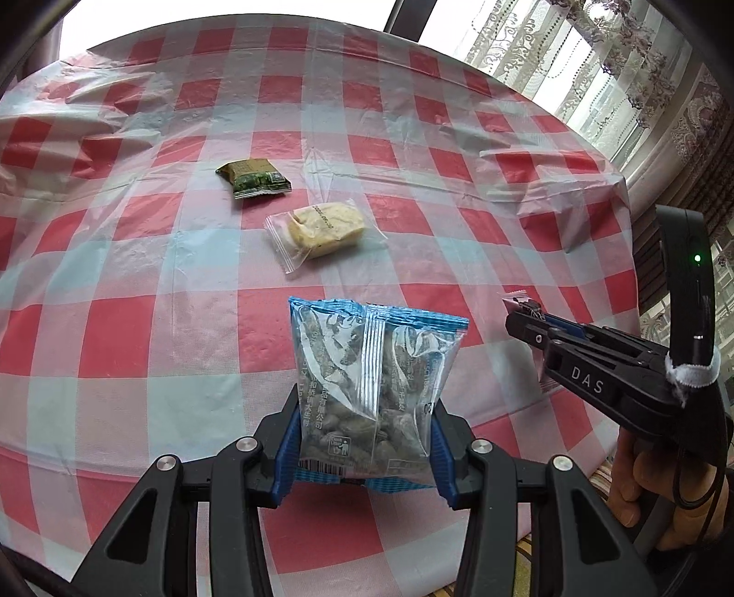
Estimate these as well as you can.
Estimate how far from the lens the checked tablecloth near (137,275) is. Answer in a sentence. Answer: The z-distance from the camera to the checked tablecloth near (137,275) is 5.8 in.
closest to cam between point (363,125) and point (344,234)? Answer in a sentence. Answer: Looking at point (363,125) and point (344,234), what sits nearer the lens is point (344,234).
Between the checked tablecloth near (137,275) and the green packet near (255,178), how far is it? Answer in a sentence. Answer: A string stretched from the green packet near (255,178) to the checked tablecloth near (137,275) would measure 4.8 in.
